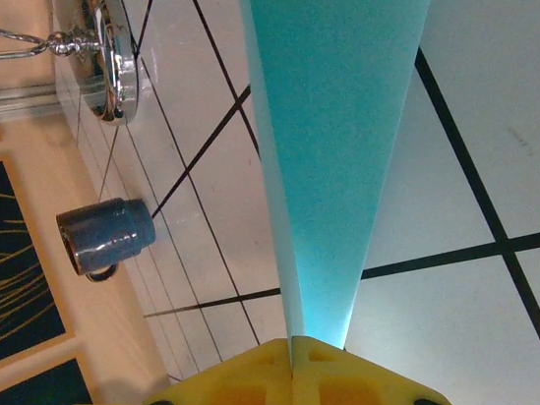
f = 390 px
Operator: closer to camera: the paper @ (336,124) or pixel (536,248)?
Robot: Pixel (536,248) is nearer the lens.
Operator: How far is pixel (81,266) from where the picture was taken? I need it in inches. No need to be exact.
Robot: The camera is 15 inches from pixel (81,266).
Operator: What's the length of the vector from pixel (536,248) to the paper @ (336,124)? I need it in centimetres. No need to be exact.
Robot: I get 7 centimetres.
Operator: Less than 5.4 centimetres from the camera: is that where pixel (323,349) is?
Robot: No.
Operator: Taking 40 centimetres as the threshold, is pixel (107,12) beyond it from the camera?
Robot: No.
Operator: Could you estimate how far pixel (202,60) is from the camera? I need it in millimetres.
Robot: It's roughly 221 millimetres from the lens.
